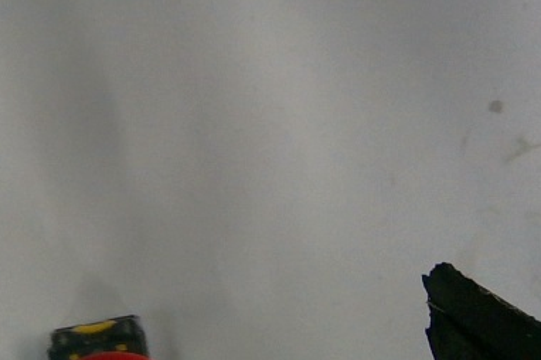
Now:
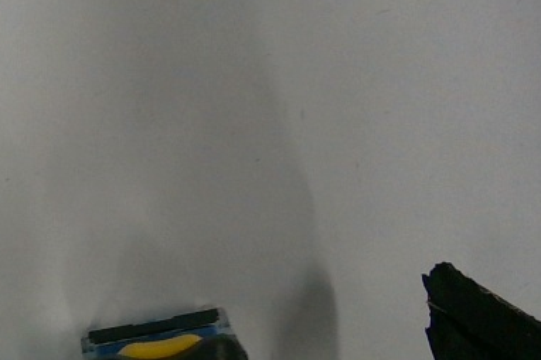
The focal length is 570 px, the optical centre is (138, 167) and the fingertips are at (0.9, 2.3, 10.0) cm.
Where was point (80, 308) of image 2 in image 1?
[50, 316]
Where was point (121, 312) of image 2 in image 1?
[79, 317]
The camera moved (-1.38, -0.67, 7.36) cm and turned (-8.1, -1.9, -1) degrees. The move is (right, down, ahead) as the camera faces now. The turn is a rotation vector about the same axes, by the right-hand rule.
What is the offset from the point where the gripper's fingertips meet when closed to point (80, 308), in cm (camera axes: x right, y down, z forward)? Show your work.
Same point in image 1: (50, 316)
Lens distortion: small
With the camera's turn undone = (50, 316) rotated by (8.1, 1.9, 1) degrees = (69, 231)
Disparity in y = 231 - 308 = -77 px
Pixels from centre = 231 - 167 = 64 px
Depth = (focal length * move down - pixels from centre * move ahead) / disparity = (570 * (-0.67) - 64 * 7.36) / (-77) = (-381.9 - 471.04) / (-77) = -852.94 / (-77) = 11.1 cm
Right of the camera = (x - centre x) * depth / focal length = (80 - 138) * 11.1 / 570 = -1.1 cm
Down from the camera = (y - centre y) * depth / focal length = (308 - 167) * 11.1 / 570 = 2.7 cm
Offset = (right, down, depth) - fingertips = (-1.1, 2.7, 11.1) - (0.9, 2.3, 10.0) = (-2.0, 0.4, 1.1) cm
Would closing now pinch that exact spot? maybe
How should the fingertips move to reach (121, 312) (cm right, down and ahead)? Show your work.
Same point in image 1: (79, 317)
Lens distortion: small
With the camera's turn undone = (79, 317) rotated by (8.1, 1.9, 1) degrees = (98, 232)
Disparity in y = 232 - 312 = -80 px
Pixels from centre = 232 - 167 = 65 px
Depth = (focal length * move down - pixels from centre * move ahead) / disparity = (570 * (-0.67) - 65 * 7.36) / (-80) = (-381.9 - 478.4) / (-80) = -860.3 / (-80) = 10.8 cm
Right of the camera = (x - centre x) * depth / focal length = (121 - 138) * 10.8 / 570 = -0.3 cm
Down from the camera = (y - centre y) * depth / focal length = (312 - 167) * 10.8 / 570 = 2.7 cm
Offset = (right, down, depth) - fingertips = (-0.3, 2.7, 10.8) - (0.9, 2.3, 10.0) = (-1.2, 0.4, 0.8) cm
Would closing now pinch that exact spot? yes
